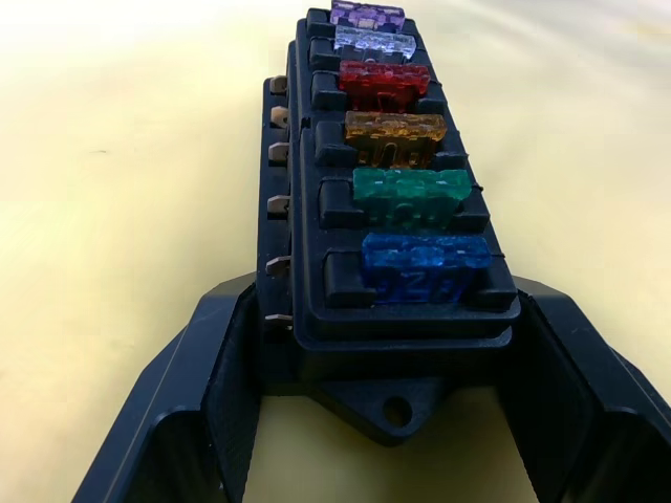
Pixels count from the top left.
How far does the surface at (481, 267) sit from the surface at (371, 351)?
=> Around 2.3 cm.
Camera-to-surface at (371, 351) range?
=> Around 6.9 cm.
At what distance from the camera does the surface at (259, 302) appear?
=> Around 8.0 cm.
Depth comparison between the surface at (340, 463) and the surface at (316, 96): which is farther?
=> The surface at (316, 96).
